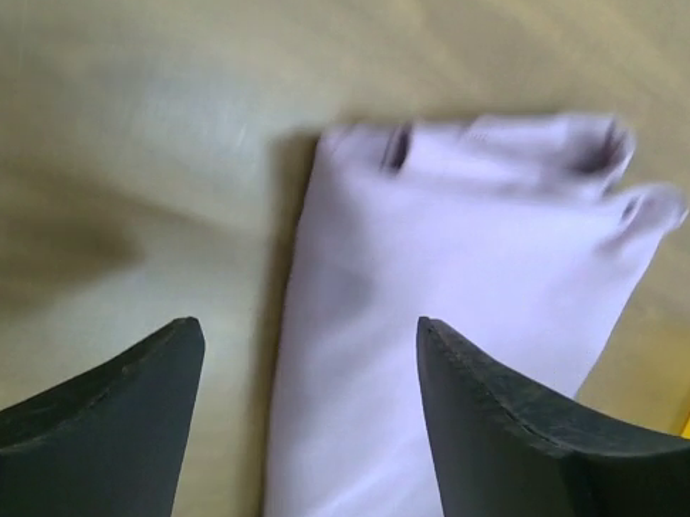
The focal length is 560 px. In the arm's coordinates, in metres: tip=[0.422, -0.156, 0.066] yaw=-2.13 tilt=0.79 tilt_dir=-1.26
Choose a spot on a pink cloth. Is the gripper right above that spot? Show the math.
Pink cloth: at (486, 225)
Going straight down, the gripper lands at: (235, 279)
Offset right in the picture: about 0.084 m
Offset up in the picture: about 0.013 m
Picture right, in the arm's axes = (cos(yaw), sin(yaw)) = (cos(-2.13), sin(-2.13)) = (-0.531, -0.848)
Picture up, in the arm's axes = (-sin(yaw), cos(yaw)) = (0.848, -0.531)
Move = offset right * picture right + offset up * picture up = 0.084 * (-0.531, -0.848) + 0.013 * (0.848, -0.531) = (-0.034, -0.078) m
New position = tip + move = (0.422, -0.156) + (-0.034, -0.078) = (0.388, -0.234) m
Distance to move = sqrt((-0.034)^2 + (-0.078)^2) = 0.085 m
Lined up (within 0.02 m)? 0.085 >= 0.02, so no
